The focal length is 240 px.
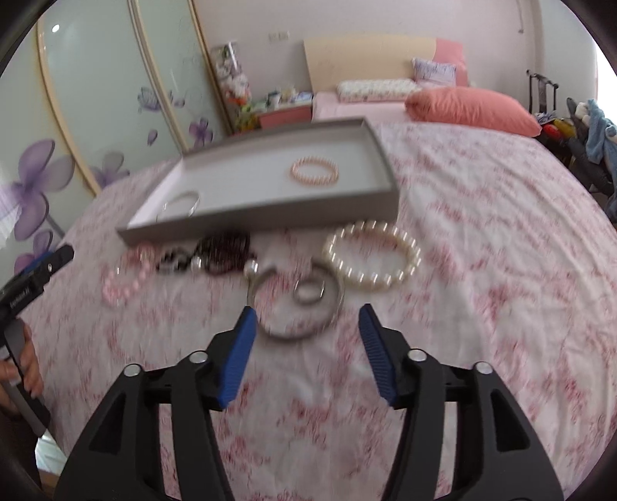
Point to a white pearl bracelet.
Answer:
(372, 254)

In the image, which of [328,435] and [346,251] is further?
[346,251]

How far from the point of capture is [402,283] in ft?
0.51

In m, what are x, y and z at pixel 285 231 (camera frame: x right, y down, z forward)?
(-0.020, -0.016, 0.211)

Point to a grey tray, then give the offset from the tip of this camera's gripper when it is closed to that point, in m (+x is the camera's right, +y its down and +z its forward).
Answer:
[270, 214], offset (-0.032, -0.066, 0.065)

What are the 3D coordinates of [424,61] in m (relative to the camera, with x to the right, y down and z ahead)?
(0.977, -1.588, 1.338)

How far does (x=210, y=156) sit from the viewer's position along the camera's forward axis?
14.10 inches

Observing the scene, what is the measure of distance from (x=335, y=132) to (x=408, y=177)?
145 millimetres

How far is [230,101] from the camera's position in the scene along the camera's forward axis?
174.1 cm

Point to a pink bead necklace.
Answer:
[125, 278]

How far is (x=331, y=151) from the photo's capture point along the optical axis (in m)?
0.30

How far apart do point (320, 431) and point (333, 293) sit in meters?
0.09

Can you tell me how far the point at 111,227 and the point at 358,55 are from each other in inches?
83.32

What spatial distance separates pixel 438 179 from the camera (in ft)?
0.75

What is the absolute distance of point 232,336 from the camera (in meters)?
0.09

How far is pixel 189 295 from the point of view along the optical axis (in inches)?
7.09

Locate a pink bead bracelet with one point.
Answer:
[314, 172]

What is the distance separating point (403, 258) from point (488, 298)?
0.07m

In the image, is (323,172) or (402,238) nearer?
(402,238)

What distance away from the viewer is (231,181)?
0.970ft

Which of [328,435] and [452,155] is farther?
[452,155]

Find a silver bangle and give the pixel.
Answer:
[181,202]
